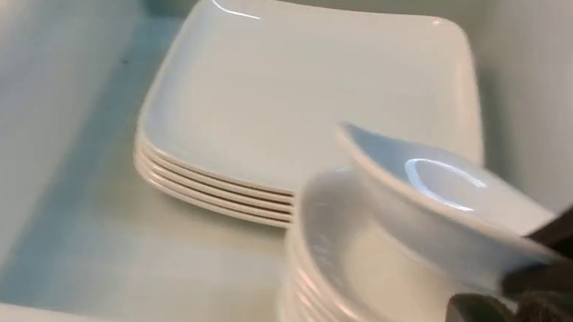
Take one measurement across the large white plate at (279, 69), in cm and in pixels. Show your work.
Physical size ≈ 23.6 cm
Opposite edges: (155, 80), (480, 119)
Size in pixels = √((480 − 155)² + (119 − 80)²) = 327 px
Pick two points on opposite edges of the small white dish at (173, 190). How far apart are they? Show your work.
Physical size ≈ 10.4 cm
Opposite edges: (137, 171), (279, 227)
Size in pixels = √((279 − 137)² + (227 − 171)²) = 153 px
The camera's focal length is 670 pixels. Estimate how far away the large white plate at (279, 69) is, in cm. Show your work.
Depth = focal length × physical size / size in pixels = 670 × 23.6 / 327 = 48.4 cm
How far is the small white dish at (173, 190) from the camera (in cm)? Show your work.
Depth = focal length × physical size / size in pixels = 670 × 10.4 / 153 = 45.5 cm
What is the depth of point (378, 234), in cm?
34.4
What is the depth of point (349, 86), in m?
0.520
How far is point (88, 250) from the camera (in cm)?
44.2
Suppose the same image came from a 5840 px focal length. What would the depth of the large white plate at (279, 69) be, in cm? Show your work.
Depth = focal length × physical size / size in pixels = 5840 × 23.6 / 327 = 421.5 cm
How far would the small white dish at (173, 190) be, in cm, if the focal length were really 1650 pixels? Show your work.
Depth = focal length × physical size / size in pixels = 1650 × 10.4 / 153 = 112.2 cm
